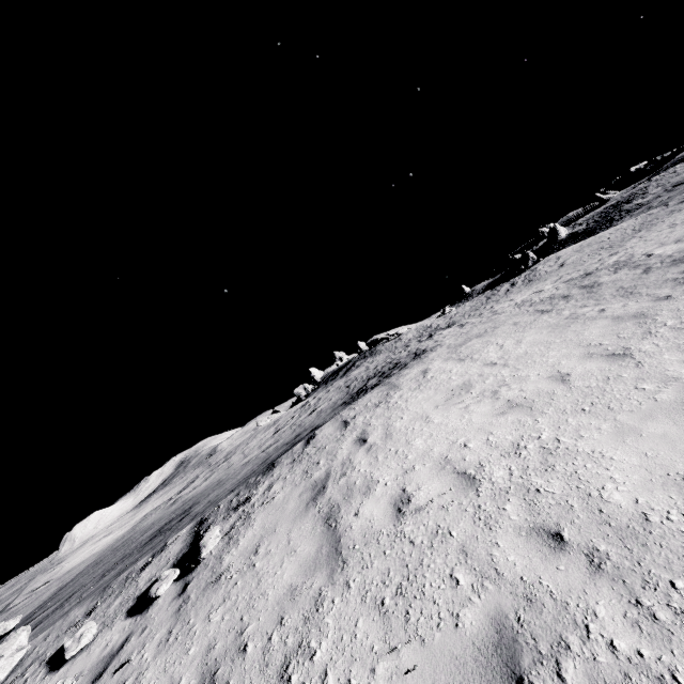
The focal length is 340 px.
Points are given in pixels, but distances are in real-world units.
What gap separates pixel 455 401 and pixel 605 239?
1015 inches

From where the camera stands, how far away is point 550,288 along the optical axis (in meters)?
18.1

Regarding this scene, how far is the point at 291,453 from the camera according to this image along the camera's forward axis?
28.9 ft

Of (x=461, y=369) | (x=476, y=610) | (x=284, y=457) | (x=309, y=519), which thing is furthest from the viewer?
(x=461, y=369)

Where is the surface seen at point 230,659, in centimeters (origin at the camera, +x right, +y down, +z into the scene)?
(-135, 384, 413)

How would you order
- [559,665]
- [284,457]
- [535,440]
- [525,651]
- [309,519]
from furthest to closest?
[284,457]
[309,519]
[535,440]
[525,651]
[559,665]

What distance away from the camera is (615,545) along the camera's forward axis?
323 centimetres

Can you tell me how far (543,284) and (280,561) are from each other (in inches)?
911

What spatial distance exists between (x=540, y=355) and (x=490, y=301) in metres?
23.1

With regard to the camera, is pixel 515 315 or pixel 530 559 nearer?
pixel 530 559

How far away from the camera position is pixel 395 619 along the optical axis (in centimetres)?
359

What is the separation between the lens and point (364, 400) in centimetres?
998

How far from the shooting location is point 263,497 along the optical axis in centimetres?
741

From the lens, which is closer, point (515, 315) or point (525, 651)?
point (525, 651)

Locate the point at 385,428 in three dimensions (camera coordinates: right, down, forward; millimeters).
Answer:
(962, 1912, 7602)

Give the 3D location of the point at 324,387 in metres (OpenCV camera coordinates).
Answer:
(-2.05, 5.29, 39.84)

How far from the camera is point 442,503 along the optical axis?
474 centimetres

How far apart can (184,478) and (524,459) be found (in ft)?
86.1

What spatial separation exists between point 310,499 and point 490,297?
29883 mm

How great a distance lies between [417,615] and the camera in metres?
3.53

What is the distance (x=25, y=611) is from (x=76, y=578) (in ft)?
7.46

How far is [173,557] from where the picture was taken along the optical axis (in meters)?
7.02

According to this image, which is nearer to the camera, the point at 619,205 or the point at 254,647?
the point at 254,647
